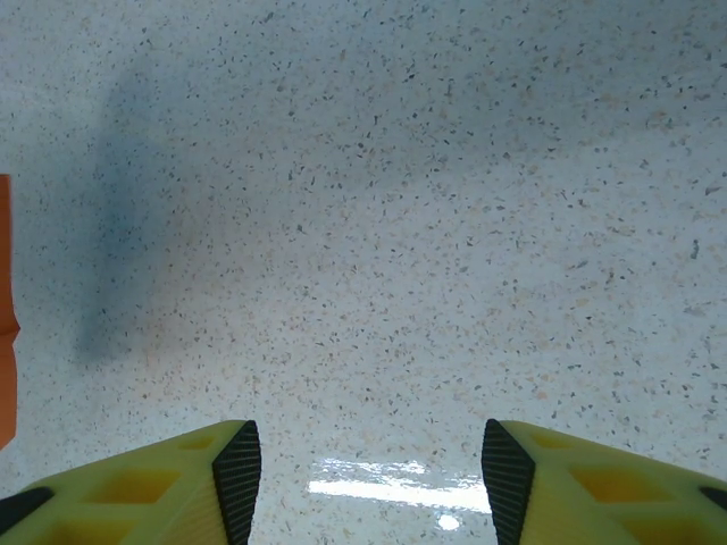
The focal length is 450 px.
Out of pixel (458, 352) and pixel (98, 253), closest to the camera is pixel (458, 352).
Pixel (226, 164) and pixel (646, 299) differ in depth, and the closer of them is pixel (646, 299).
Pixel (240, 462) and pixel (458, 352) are sixteen centimetres apart.
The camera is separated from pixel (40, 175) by thirty-seven centimetres.
